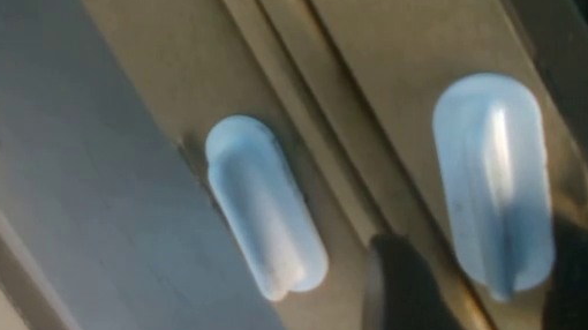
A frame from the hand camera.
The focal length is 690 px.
**Question:** What's the physical length of the pale blue handle @ (494, 177) in cm? Digits only.
**Answer:** 3.7

**Question:** Looking at this photo, what's the depth of the pale blue handle @ (494, 177) in cm? Digits only.
**Answer:** 10.8

